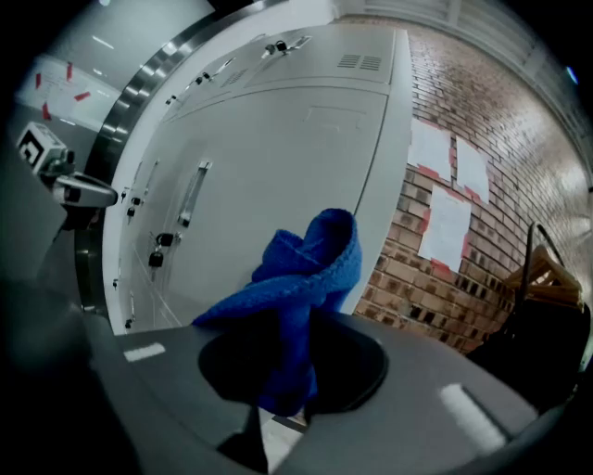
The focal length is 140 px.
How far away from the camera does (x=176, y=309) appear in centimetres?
18.0

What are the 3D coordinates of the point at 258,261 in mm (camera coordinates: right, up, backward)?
(-39, -24, -135)

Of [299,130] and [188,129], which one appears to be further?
[188,129]

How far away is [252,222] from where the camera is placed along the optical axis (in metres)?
0.141

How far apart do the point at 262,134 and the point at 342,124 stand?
0.096 meters

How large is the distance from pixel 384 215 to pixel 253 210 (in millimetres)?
123

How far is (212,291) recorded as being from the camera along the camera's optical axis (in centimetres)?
15.2

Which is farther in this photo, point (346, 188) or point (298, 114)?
point (298, 114)

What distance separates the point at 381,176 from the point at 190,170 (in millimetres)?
279

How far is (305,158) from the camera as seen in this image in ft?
0.423

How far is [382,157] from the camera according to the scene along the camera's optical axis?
106 millimetres

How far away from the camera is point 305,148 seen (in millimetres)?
130

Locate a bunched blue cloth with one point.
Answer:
(310, 260)

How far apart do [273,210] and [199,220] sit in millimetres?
117

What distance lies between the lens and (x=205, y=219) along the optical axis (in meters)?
0.166

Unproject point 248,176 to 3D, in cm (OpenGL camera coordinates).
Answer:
(-5.6, 6.9, -14.8)

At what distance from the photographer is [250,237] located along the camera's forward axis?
0.459 ft
